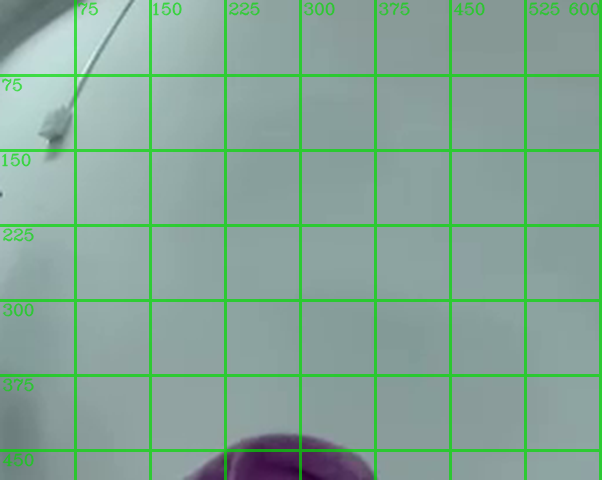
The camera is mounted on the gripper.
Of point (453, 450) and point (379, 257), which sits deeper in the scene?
It would be point (379, 257).
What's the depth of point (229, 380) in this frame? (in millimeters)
About 520 millimeters from the camera.
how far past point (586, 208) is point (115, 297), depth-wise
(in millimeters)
I'd say 265 millimeters.
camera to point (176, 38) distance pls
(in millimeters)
About 949 millimeters.
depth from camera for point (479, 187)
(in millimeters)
486 millimeters.
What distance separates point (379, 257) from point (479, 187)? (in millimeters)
That's roughly 186 millimeters.
